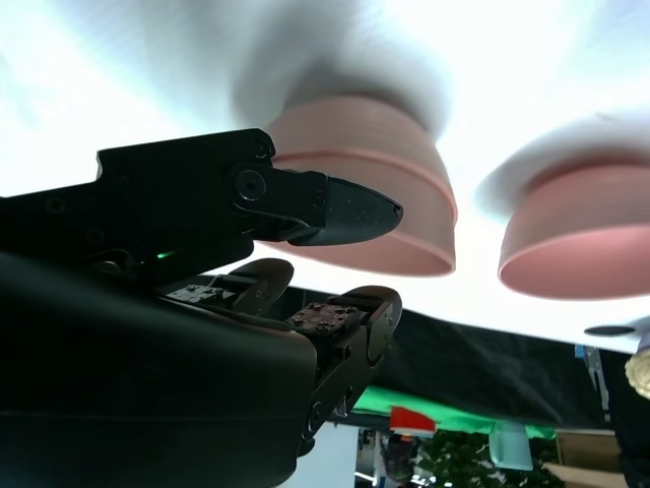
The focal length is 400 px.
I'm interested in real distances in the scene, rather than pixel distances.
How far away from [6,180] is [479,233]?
0.438 metres

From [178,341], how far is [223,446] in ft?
0.073

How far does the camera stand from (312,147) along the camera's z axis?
0.584ft

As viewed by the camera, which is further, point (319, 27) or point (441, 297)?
point (441, 297)

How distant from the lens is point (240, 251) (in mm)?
98

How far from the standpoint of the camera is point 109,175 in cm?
7.3

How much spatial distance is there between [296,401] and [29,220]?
5.9 centimetres

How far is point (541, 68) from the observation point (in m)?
0.199

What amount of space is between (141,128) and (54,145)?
0.091 m

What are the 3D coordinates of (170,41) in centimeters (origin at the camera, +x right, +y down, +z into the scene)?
(-8.4, -10.9, 21.1)

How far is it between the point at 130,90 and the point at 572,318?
20.37 inches

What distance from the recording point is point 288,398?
0.081m

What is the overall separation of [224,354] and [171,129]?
24.6cm

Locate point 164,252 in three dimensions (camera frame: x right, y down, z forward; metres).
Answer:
(-0.033, 0.001, 0.082)

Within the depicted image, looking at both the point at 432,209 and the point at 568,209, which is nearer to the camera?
the point at 432,209

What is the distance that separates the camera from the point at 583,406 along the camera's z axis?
0.798m

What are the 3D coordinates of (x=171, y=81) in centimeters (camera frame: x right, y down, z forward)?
(-9.3, -9.8, 23.7)

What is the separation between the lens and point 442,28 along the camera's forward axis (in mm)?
187

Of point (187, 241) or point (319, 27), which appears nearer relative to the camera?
point (187, 241)

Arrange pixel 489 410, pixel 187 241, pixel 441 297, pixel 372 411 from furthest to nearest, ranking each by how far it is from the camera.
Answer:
1. pixel 372 411
2. pixel 489 410
3. pixel 441 297
4. pixel 187 241

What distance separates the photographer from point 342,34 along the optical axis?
0.195 m

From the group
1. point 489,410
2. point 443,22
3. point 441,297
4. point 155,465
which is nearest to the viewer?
point 155,465

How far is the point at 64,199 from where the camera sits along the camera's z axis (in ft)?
0.225
